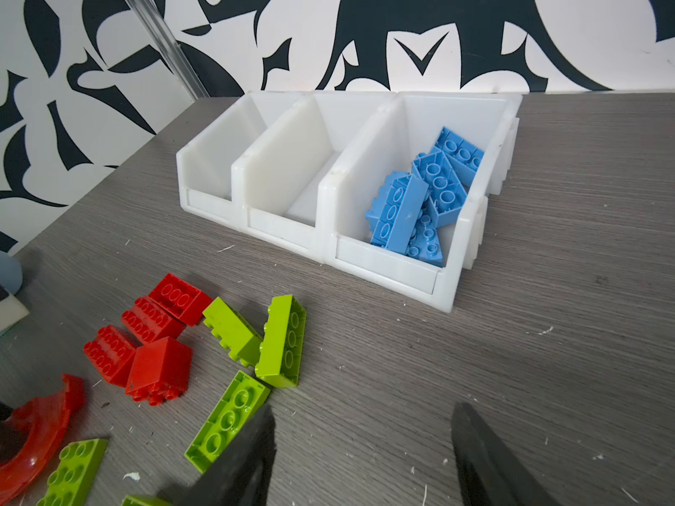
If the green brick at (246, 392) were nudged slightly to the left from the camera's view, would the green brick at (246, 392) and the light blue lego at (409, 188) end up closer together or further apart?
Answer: further apart
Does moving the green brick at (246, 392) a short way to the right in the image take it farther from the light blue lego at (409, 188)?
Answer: no
